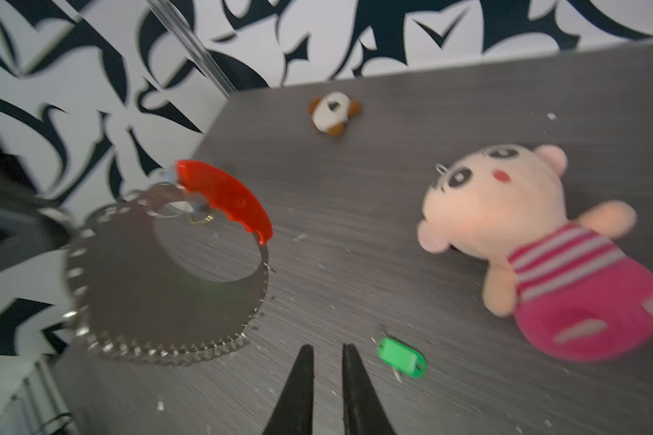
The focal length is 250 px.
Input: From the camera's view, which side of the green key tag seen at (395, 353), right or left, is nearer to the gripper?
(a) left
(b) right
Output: a
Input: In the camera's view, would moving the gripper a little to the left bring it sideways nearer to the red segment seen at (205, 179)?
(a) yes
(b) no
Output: a
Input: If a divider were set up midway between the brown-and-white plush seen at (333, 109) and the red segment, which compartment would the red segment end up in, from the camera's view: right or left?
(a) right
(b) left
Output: b
